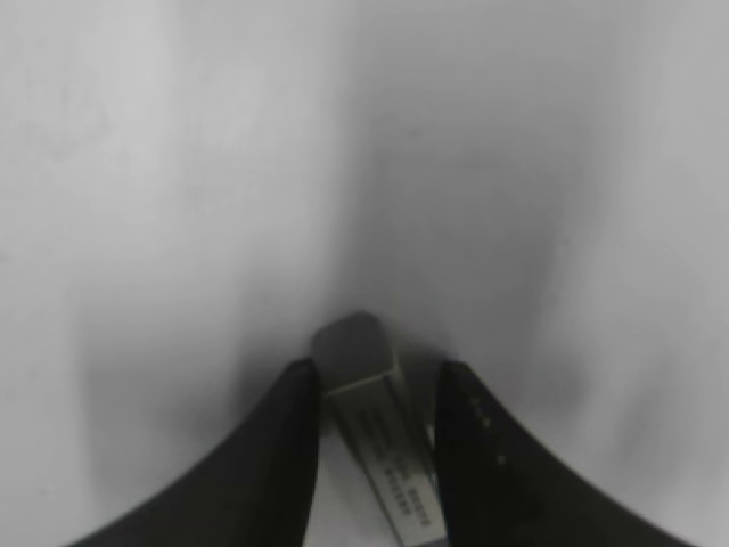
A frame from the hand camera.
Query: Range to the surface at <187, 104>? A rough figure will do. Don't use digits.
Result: Ten centimetres
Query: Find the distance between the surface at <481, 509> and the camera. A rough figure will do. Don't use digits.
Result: Eight centimetres
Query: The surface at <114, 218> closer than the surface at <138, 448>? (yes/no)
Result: Yes
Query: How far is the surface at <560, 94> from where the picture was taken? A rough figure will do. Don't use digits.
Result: Ten centimetres
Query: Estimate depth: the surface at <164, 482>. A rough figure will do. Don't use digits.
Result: Thirteen centimetres
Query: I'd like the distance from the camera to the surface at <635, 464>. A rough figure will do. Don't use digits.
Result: Fourteen centimetres
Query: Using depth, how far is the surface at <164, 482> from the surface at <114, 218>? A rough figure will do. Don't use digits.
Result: Seven centimetres
